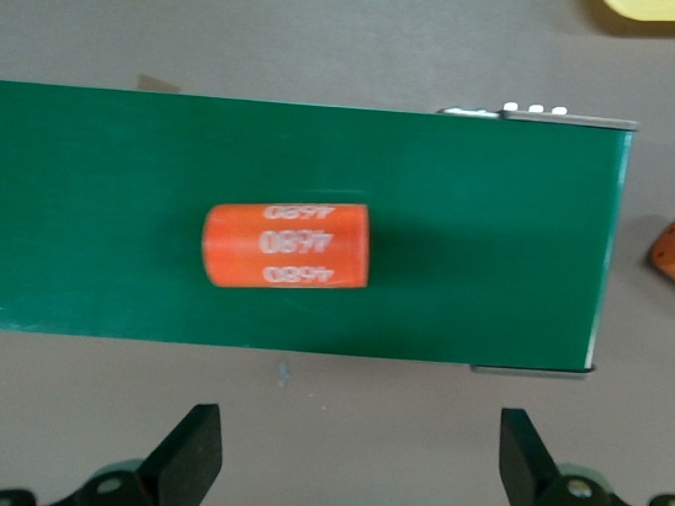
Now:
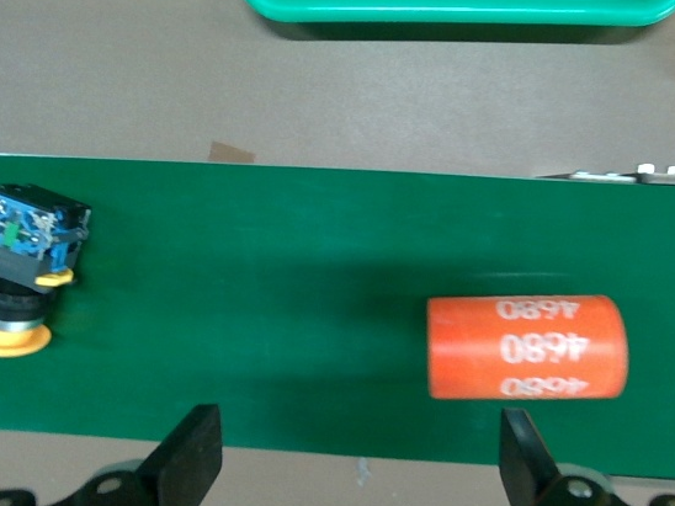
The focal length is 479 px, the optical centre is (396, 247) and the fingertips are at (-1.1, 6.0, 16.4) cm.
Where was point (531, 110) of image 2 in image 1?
[430, 54]
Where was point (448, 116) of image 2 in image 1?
[356, 57]
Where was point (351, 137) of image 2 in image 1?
[268, 74]
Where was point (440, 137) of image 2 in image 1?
[348, 76]
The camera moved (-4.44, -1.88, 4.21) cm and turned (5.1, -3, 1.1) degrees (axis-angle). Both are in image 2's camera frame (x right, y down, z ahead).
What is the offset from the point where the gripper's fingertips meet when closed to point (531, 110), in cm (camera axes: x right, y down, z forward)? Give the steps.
Same point in image 1: (430, 54)
Lens distortion: small
Without the rotation = (430, 54) rotated by (-5.1, 3, -1.1) degrees = (451, 100)
Disparity in x = 451 - 531 = -80 px
Pixels from centre = 451 - 396 = 55 px
Depth = (focal length × move right - pixels from centre × move ahead) / disparity = (479 × (-4.44) - 55 × 4.21) / (-80) = (-2126.76 - 231.55) / (-80) = -2358.31 / (-80) = 29.5 cm
Right of the camera = (x - centre x) × depth / focal length = (531 - 396) × 29.5 / 479 = 8.3 cm
Down from the camera = (y - centre y) × depth / focal length = (110 - 247) × 29.5 / 479 = -8.4 cm
From the fingertips = (right, down, depth) - fingertips = (8.3, -8.4, 29.5) - (-1.1, 6.0, 16.4) = (9.4, -14.4, 13.1) cm
Between the fingers? no
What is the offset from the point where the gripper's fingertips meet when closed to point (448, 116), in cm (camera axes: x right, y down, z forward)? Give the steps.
Same point in image 1: (356, 57)
Lens distortion: small
Without the rotation = (356, 57) rotated by (-5.1, 3, -1.1) degrees = (379, 106)
Disparity in x = 379 - 448 = -69 px
Pixels from centre = 379 - 396 = -17 px
Depth = (focal length × move right - pixels from centre × move ahead) / disparity = (479 × (-4.44) - (-17) × 4.21) / (-69) = (-2126.76 - (-71.57)) / (-69) = -2055.19 / (-69) = 29.8 cm
Right of the camera = (x - centre x) × depth / focal length = (448 - 396) × 29.8 / 479 = 3.2 cm
Down from the camera = (y - centre y) × depth / focal length = (116 - 247) × 29.8 / 479 = -8.1 cm
From the fingertips = (right, down, depth) - fingertips = (3.2, -8.1, 29.8) - (-1.1, 6.0, 16.4) = (4.3, -14.1, 13.4) cm
Between the fingers? no
